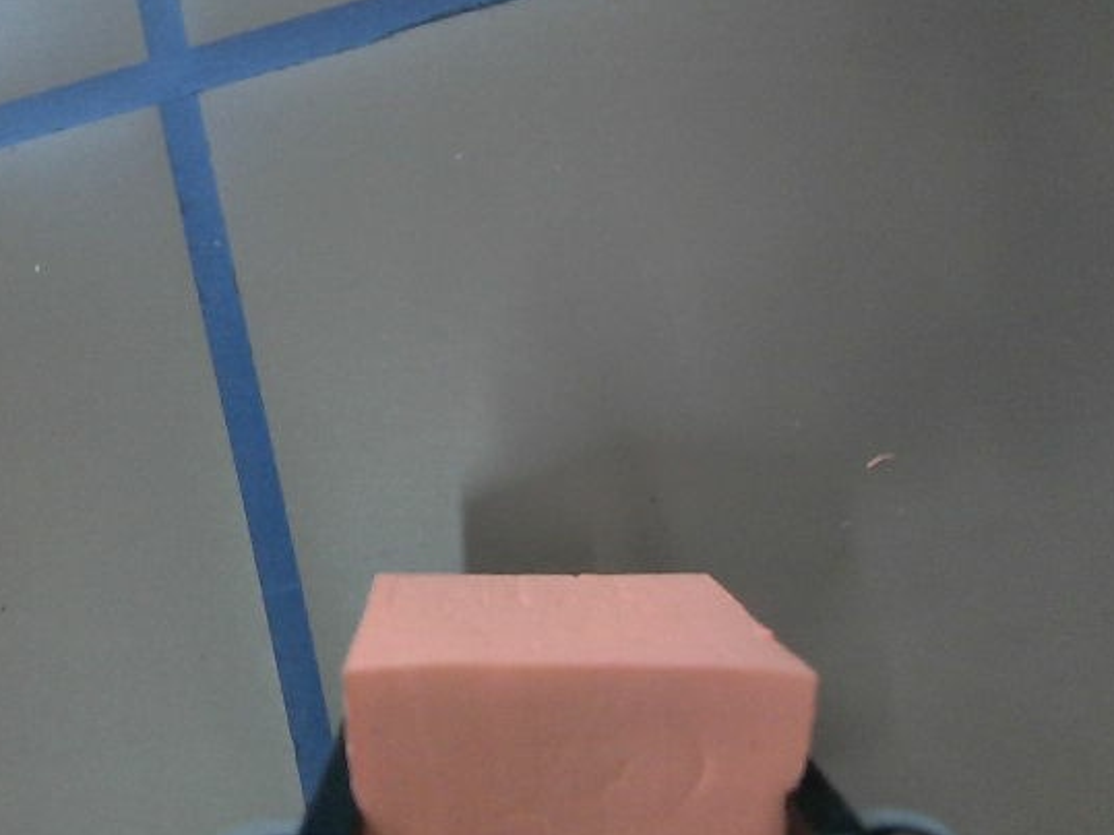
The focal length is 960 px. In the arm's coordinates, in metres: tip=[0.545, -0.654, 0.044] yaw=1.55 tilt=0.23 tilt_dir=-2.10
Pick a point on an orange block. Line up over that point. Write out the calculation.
Orange block: at (571, 738)
Going straight down, the gripper lands at: (557, 758)
Offset right in the image ≈ 0.007 m
Offset up in the image ≈ 0.015 m
Image right, in the arm's axes = (cos(yaw), sin(yaw)) = (cos(1.55), sin(1.55)) = (0.021, 1.000)
Image up, in the arm's axes = (-sin(yaw), cos(yaw)) = (-1.000, 0.021)
Move = offset right * image right + offset up * image up = 0.007 * (0.021, 1.000) + 0.015 * (-1.000, 0.021) = (-0.015, 0.007) m
Goal = tip + move = (0.545, -0.654) + (-0.015, 0.007) = (0.530, -0.647) m
Length of the move = sqrt((-0.015)^2 + 0.007^2) = 0.017 m
Lined up to begin with (within 0.02 m)? 0.017 < 0.02, so yes
